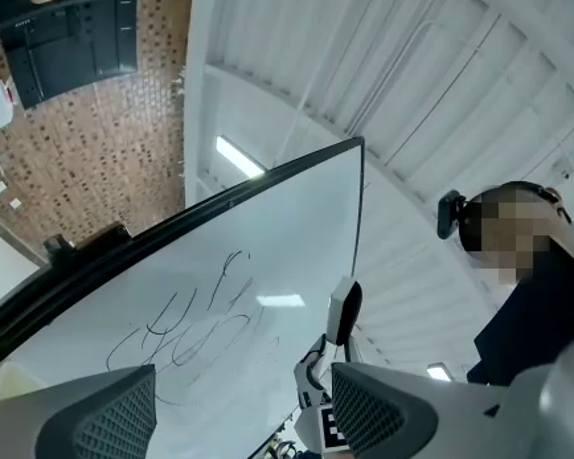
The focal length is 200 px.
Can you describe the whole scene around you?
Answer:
You are facing a tilted view of a dark-framed whiteboard with black scribbles on it, and a white and black block-like object is near its surface. A person wearing something on their head is at the right, with their face pixelated. Behind them is a white ribbed ceiling with bright lights, and a brick wall is at the upper left.
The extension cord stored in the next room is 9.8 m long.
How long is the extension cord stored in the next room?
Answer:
The extension cord is 9.8 m long.
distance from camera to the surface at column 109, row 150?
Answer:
approx. 1.57 metres
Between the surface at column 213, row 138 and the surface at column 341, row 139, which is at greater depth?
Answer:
the surface at column 213, row 138
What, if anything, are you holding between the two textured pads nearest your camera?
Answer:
Nothing visible
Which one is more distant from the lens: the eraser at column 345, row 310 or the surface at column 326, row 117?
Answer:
the surface at column 326, row 117
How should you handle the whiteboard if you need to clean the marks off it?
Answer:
Wipe the surface with light, even pressure using a soft pad, and keep your hard gripper parts from scraping it.
